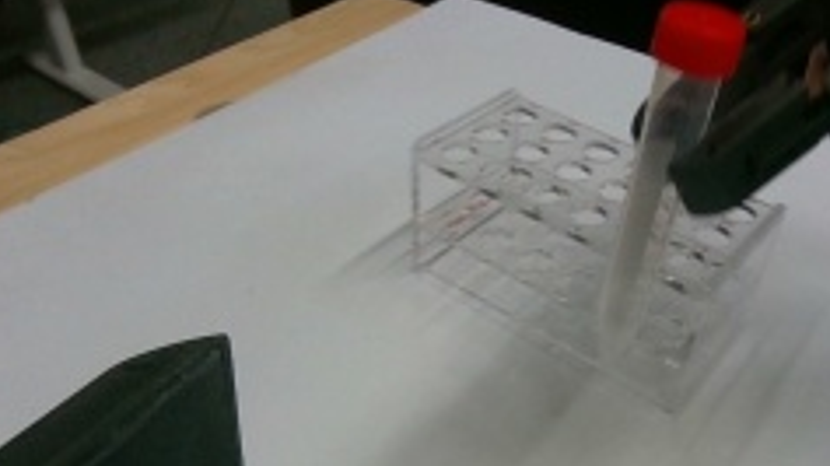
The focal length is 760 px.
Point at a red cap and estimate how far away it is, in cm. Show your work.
Pixel: (702, 29)
Endpoints: (657, 24), (740, 52)
Size in pixels = √((740 - 657)² + (52 - 24)²) = 88 px
Real size ≈ 2.1 cm
Distance from the camera = focal length × real size / size in pixels = 760 × 2.1 / 88 = 18.1 cm
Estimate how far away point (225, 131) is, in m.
0.480
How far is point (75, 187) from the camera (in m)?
0.425
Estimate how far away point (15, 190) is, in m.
0.447
